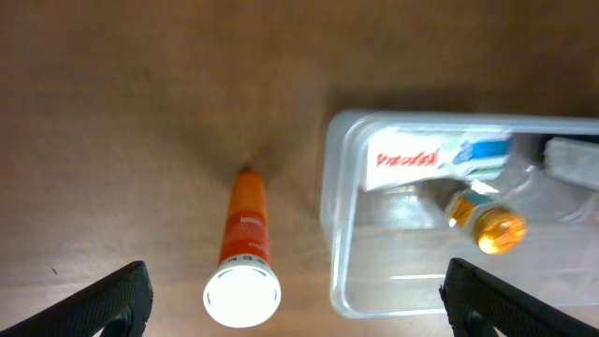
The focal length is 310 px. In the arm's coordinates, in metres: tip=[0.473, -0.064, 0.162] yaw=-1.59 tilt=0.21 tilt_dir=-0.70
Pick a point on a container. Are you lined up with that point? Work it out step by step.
Container: pixel (394, 241)
Going straight down, the gripper lands at: (272, 149)
Gap right in the picture ≈ 0.120 m
Gap up in the picture ≈ -0.099 m
Picture right, in the arm's axes = (cos(yaw), sin(yaw)) = (cos(-1.59), sin(-1.59)) = (-0.019, -1.000)
Picture up, in the arm's axes = (-sin(yaw), cos(yaw)) = (1.000, -0.019)
Move = gap right × picture right + gap up × picture up = 0.120 × (-0.019, -1.000) + (-0.099) × (1.000, -0.019) = (-0.101, -0.118) m
Goal = tip + move = (0.473, -0.064) + (-0.101, -0.118) = (0.372, -0.182) m
Distance to move = √((-0.101)² + (-0.118)²) = 0.155 m
Lined up (within 0.02 m)? 0.155 ≥ 0.02, so no
